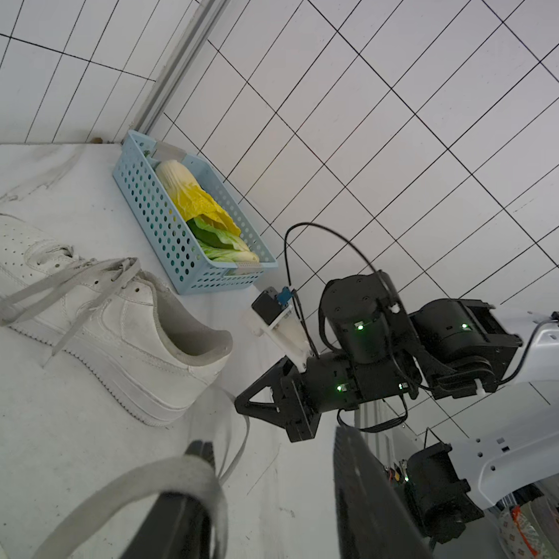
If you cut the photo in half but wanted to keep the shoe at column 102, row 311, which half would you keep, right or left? left
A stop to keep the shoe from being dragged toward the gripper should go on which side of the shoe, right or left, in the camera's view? right
